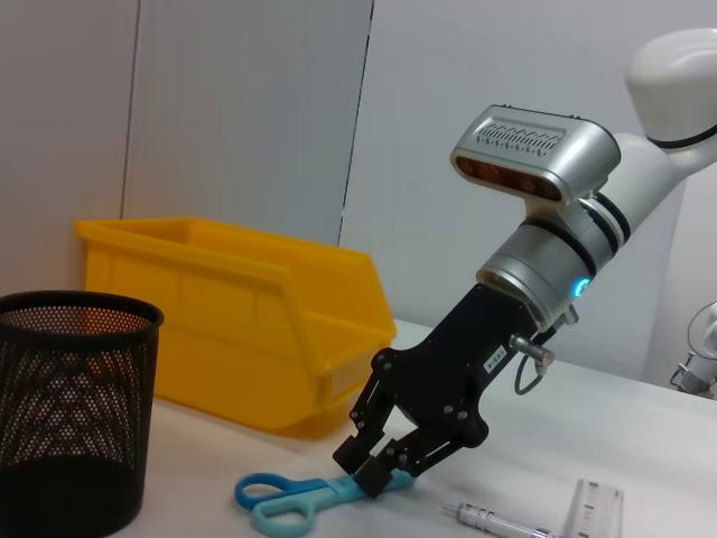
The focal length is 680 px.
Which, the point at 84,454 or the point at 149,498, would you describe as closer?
the point at 84,454

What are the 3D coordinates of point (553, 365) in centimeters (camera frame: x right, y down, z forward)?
(22.5, 10.4, 76.2)

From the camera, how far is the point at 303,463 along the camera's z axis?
441 millimetres

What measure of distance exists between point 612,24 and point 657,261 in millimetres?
270

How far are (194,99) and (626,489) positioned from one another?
0.47m

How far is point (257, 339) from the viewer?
462mm

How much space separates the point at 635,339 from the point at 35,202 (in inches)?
25.33

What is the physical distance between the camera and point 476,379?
38.3 centimetres

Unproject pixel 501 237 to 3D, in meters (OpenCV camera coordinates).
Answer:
(0.185, -0.043, 0.840)

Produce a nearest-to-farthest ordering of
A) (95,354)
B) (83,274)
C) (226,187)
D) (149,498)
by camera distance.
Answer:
(95,354) → (149,498) → (83,274) → (226,187)

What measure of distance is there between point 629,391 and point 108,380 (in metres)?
0.56

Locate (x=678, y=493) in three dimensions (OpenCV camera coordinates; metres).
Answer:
(0.229, 0.155, 0.481)

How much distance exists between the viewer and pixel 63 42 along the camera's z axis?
1.553 feet

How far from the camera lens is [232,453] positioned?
1.446 feet

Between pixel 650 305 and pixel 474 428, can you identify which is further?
pixel 650 305

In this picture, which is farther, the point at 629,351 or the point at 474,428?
the point at 629,351

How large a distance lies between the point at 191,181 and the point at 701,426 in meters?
0.52

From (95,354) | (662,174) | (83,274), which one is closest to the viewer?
(95,354)

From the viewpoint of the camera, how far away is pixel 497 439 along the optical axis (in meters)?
0.53

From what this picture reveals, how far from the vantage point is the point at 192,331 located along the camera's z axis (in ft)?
1.59

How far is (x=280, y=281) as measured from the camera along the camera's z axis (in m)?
0.44

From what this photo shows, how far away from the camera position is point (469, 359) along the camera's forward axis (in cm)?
38.5

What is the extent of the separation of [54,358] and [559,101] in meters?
0.66
